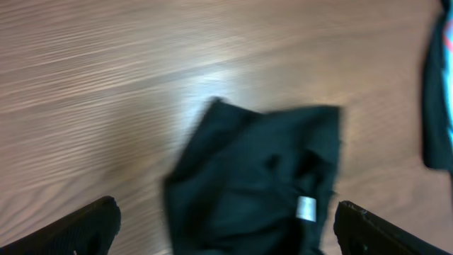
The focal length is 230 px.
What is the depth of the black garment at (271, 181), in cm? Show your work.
Actual span ~ 20.1 cm
Endpoints: (168, 175), (332, 185)
Span in pixels = sqrt((332 - 168)**2 + (185 - 175)**2) = 164 px
Distance = focal length * actual span / span in pixels = 230 * 20.1 / 164 = 28.2 cm
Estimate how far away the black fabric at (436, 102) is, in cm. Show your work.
Actual span ~ 23.3 cm
Endpoints: (435, 25), (438, 169)
Span in pixels = sqrt((438 - 435)**2 + (169 - 25)**2) = 144 px
Distance = focal length * actual span / span in pixels = 230 * 23.3 / 144 = 37.2 cm
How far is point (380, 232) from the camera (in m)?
0.068
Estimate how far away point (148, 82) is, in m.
0.281
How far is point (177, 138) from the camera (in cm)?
28.9
